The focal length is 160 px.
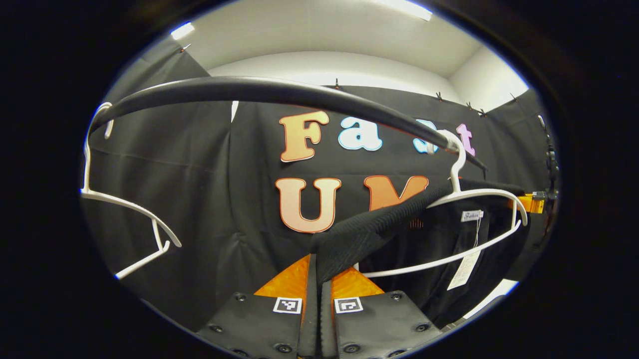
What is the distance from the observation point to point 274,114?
0.92 m

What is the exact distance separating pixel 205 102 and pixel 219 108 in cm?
14.9

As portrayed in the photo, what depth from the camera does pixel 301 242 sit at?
76.1 centimetres

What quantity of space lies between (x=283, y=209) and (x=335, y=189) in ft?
0.95

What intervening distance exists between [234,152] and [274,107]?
43.4cm

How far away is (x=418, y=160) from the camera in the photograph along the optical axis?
2.431 ft

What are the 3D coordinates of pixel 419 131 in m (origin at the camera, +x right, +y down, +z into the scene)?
(0.090, -0.052, 0.116)

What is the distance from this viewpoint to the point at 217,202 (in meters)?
0.71

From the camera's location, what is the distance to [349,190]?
75.6 centimetres

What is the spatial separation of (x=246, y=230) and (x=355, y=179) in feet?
2.21

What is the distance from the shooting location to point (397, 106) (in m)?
0.90

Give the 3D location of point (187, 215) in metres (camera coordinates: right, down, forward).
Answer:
(-0.562, 0.164, 0.503)

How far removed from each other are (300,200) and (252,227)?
1.122 feet

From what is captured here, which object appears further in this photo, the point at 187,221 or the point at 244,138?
the point at 244,138

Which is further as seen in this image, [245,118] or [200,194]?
[245,118]

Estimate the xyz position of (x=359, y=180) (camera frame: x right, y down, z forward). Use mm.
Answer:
(200, -10, 758)

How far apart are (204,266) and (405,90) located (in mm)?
1811

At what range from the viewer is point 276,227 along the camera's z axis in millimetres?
815

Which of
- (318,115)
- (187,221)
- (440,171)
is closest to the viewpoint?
(187,221)

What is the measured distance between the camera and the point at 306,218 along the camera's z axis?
0.77 meters

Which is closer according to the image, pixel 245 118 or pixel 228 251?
pixel 228 251

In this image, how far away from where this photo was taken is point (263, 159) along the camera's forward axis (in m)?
0.88

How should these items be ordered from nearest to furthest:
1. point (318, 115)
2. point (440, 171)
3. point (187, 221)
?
point (187, 221) < point (440, 171) < point (318, 115)
